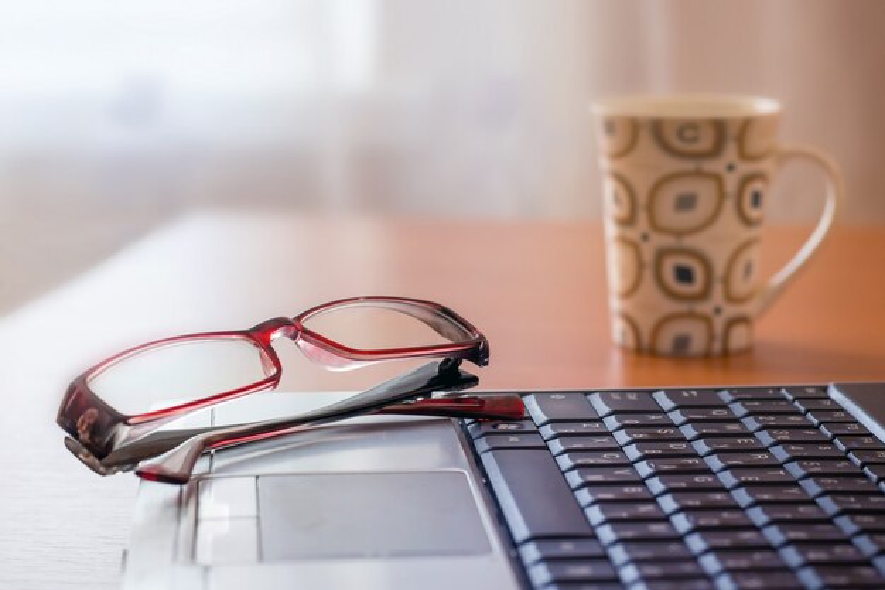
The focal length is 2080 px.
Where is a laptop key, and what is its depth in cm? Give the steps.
Location: (533, 495)
Endpoints: (491, 452), (573, 535)
Span in the image = √((573 - 491)² + (535 - 452)²) = 117 px
Physical span ≈ 3.2 cm
Depth = focal length × physical span / span in the image = 2080 × 3.2 / 117 = 56.9 cm
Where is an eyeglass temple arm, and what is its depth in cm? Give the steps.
Location: (407, 408)
Endpoints: (102, 461), (520, 399)
Span in the image = √((520 - 102)² + (461 - 399)²) = 423 px
Physical span ≈ 13.2 cm
Depth = focal length × physical span / span in the image = 2080 × 13.2 / 423 = 64.9 cm
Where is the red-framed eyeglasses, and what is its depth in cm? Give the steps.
Location: (252, 364)
Endpoints: (57, 419), (485, 343)
Span in the image = √((485 - 57)² + (419 - 343)²) = 435 px
Physical span ≈ 13.7 cm
Depth = focal length × physical span / span in the image = 2080 × 13.7 / 435 = 65.5 cm
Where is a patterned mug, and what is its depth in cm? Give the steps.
Location: (694, 217)
Endpoints: (686, 355), (700, 95)
Span in the image = √((700 - 686)² + (355 - 95)²) = 260 px
Physical span ≈ 10.1 cm
Depth = focal length × physical span / span in the image = 2080 × 10.1 / 260 = 80.8 cm
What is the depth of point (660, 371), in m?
0.80
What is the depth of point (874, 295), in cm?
93.8
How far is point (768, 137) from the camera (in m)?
0.81
